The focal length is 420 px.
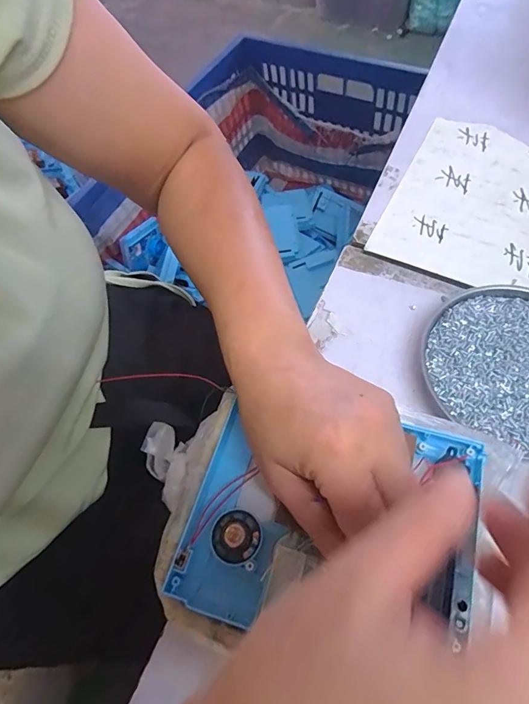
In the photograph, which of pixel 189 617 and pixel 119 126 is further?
pixel 119 126

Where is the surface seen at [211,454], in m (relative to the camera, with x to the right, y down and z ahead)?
(-0.033, 0.067, 0.278)

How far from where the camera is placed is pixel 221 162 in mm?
322

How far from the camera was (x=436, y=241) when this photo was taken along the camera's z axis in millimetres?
374

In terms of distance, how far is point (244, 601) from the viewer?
0.240 m

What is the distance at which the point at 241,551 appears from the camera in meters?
0.247

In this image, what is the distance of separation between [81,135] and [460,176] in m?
0.348

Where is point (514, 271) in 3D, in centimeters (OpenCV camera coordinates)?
(22.2, -7.1, 34.8)

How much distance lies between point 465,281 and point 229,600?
29.7cm

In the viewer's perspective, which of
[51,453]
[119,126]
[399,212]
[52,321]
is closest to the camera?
[52,321]

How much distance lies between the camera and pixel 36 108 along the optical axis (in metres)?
0.249

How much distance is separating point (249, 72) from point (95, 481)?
1.169 m

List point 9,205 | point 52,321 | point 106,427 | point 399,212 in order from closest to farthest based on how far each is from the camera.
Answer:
point 9,205
point 52,321
point 106,427
point 399,212

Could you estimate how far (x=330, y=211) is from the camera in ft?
3.549

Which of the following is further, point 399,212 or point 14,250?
point 399,212

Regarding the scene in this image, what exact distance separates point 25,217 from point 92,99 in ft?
0.314

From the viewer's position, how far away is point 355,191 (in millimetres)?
1305

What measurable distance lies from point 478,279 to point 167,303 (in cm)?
32.2

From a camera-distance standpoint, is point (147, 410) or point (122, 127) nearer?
point (122, 127)

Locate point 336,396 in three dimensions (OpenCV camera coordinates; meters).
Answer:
(0.038, 0.023, 0.211)

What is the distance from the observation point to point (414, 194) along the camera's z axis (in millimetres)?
403

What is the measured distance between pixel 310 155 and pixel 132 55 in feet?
3.475

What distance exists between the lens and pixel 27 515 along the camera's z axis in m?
0.332
